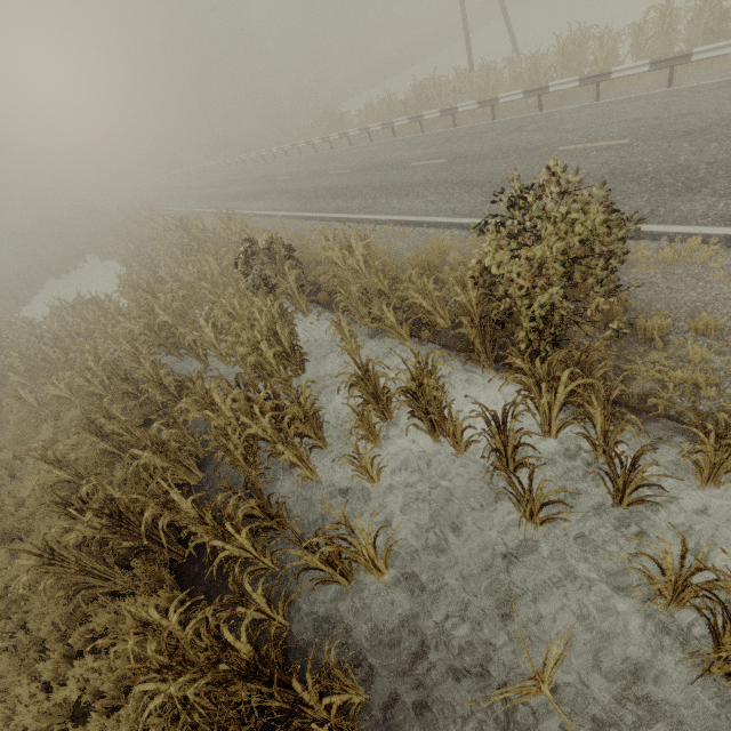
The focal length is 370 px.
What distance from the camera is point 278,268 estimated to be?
404 inches

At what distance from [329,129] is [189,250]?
52.2 ft

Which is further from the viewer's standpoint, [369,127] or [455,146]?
[369,127]

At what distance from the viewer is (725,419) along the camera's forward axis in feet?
14.4

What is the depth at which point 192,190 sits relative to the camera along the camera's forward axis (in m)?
34.1

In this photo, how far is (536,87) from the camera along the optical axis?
516 inches

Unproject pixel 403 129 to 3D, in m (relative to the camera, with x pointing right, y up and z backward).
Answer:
(2.05, 12.66, -19.62)

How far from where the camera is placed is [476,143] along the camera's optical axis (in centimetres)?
1343

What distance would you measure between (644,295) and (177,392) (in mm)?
9353

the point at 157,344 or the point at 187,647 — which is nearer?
the point at 187,647

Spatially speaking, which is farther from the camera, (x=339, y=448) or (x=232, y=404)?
(x=339, y=448)

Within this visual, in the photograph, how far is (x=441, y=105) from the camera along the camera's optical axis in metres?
18.2

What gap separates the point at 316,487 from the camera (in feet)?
20.5

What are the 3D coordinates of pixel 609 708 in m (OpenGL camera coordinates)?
(2.25, -3.17, -3.37)

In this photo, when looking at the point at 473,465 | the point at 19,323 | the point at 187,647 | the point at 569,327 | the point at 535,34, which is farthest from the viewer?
the point at 535,34

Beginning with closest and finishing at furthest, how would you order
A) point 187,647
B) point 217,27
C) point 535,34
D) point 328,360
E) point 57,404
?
point 187,647
point 328,360
point 57,404
point 535,34
point 217,27

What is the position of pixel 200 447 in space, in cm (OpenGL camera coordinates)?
(-351, -174, -778)

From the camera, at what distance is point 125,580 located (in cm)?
607

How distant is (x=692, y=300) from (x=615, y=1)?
110 feet

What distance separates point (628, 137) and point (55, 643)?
15.8m
